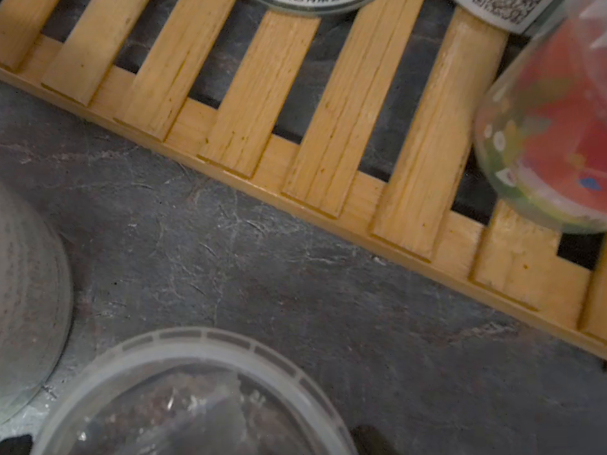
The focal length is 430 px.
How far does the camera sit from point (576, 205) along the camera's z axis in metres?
0.143

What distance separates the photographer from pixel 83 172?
0.506 feet

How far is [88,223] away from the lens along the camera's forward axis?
15.0 cm

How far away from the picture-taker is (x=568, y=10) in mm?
115

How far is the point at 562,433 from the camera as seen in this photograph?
166 mm

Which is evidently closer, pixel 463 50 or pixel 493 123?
pixel 493 123

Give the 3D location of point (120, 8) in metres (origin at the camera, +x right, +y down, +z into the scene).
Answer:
(-0.070, -0.078, 0.153)

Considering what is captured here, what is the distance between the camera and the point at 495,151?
15.4 cm

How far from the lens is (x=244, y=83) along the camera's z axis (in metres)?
0.155

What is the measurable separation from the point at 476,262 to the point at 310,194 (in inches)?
2.12

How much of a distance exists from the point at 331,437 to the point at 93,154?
5.04 inches

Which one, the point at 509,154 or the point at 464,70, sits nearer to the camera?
the point at 509,154

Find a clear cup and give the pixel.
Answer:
(192, 452)

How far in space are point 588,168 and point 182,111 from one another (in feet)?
0.374

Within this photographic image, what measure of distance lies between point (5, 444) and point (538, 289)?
0.150m

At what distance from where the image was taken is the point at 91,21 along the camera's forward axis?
149mm

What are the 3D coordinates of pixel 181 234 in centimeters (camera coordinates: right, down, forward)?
(-4.6, 0.2, 15.6)

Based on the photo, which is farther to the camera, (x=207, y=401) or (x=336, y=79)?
(x=336, y=79)
